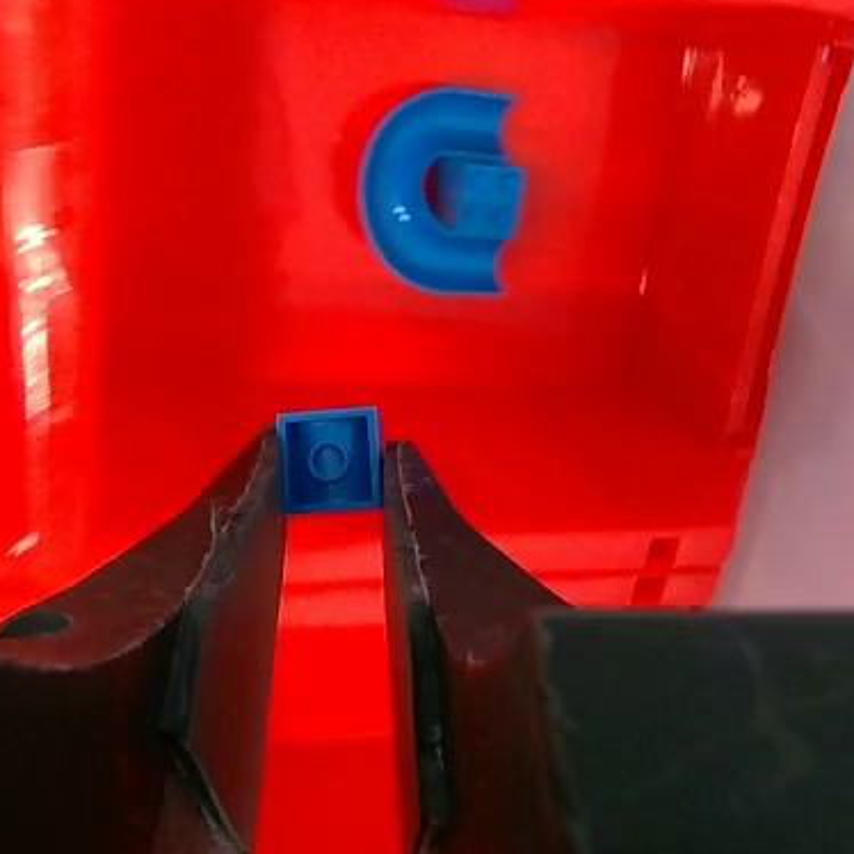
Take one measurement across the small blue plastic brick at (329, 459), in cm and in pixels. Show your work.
Physical span ≈ 1.7 cm
Edge pixels: (326, 412), (334, 510)
Span in pixels = √((334 - 326)² + (510 - 412)²) = 98 px
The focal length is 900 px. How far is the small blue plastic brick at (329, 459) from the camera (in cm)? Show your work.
Distance = focal length × physical span / span in pixels = 900 × 1.7 / 98 = 15.6 cm
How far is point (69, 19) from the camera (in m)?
0.128
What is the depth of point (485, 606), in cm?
8.0
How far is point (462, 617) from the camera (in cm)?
7.6
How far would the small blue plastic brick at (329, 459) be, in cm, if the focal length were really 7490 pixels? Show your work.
Distance = focal length × physical span / span in pixels = 7490 × 1.7 / 98 = 129.9 cm
